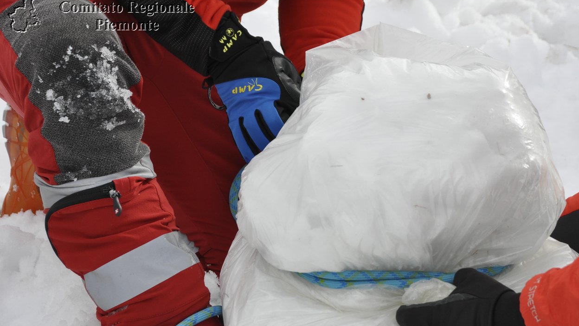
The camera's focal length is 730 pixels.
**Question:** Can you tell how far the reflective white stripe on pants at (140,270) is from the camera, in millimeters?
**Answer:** Depth: 1002 mm.

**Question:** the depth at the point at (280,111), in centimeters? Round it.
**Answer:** Estimated at 118 cm.

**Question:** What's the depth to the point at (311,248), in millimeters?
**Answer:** 986 mm or so.

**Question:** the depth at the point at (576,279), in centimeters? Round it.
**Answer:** The depth is 89 cm.

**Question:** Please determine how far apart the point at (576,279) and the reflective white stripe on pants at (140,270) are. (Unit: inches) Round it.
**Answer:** About 23 in apart.

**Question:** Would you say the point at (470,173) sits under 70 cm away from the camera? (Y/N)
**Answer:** N

